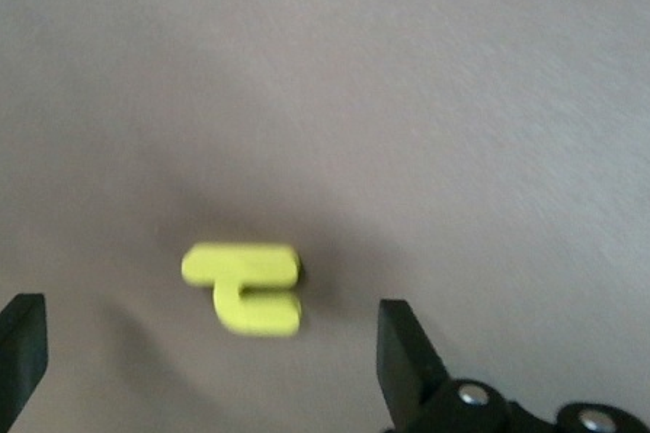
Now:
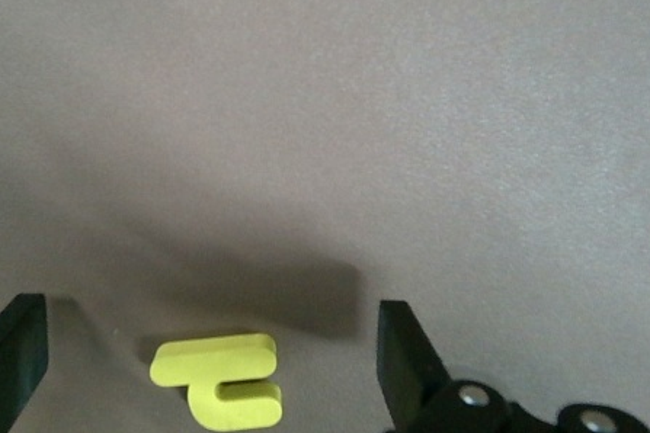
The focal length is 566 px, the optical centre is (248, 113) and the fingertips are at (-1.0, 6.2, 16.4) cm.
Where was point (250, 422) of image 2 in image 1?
[269, 330]
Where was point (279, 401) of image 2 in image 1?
[298, 315]
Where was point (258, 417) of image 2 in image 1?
[276, 326]
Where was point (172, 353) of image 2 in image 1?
[203, 252]
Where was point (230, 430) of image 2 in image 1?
[249, 335]
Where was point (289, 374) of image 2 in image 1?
[312, 294]
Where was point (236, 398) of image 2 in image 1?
[257, 305]
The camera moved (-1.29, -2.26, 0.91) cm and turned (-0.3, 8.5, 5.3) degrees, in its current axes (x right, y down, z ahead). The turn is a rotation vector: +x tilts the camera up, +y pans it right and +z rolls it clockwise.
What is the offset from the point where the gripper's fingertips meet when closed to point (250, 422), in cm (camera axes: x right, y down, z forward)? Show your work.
Same point in image 1: (269, 330)
Lens distortion: small
Corrected for the turn = (269, 330) rotated by (0.3, -8.5, -5.3) degrees = (205, 328)
Shift in y = 328 − 422 = -94 px
Pixels from centre = 328 − 113 = 215 px
Depth = (focal length × move down − pixels from centre × move ahead) / shift = (566 × (-2.26) − 215 × 0.91) / (-94) = (-1279.16 − 195.65) / (-94) = -1474.81 / (-94) = 15.7 cm
Right of the camera = (x − centre x) × depth / focal length = (250 − 248) × 15.7 / 566 = 0.1 cm
Down from the camera = (y − centre y) × depth / focal length = (422 − 113) × 15.7 / 566 = 8.6 cm
Offset = (right, down, depth) − fingertips = (0.1, 8.6, 15.7) − (-1.0, 6.2, 16.4) = (1.1, 2.4, -0.7) cm
Would the fingertips close on that exact spot? no
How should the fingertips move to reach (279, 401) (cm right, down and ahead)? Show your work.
Same point in image 1: (298, 315)
Lens distortion: small
Corrected for the turn = (298, 315) rotated by (0.3, -8.5, -5.3) degrees = (232, 309)
Shift in y = 309 − 401 = -92 px
Pixels from centre = 309 − 113 = 196 px
Depth = (focal length × move down − pixels from centre × move ahead) / shift = (566 × (-2.26) − 196 × 0.91) / (-92) = (-1279.16 − 178.36) / (-92) = -1457.52 / (-92) = 15.8 cm
Right of the camera = (x − centre x) × depth / focal length = (279 − 248) × 15.8 / 566 = 0.9 cm
Down from the camera = (y − centre y) × depth / focal length = (401 − 113) × 15.8 / 566 = 8.0 cm
Offset = (right, down, depth) − fingertips = (0.9, 8.0, 15.8) − (-1.0, 6.2, 16.4) = (1.9, 1.8, -0.6) cm
Would the fingertips close on that exact spot? no
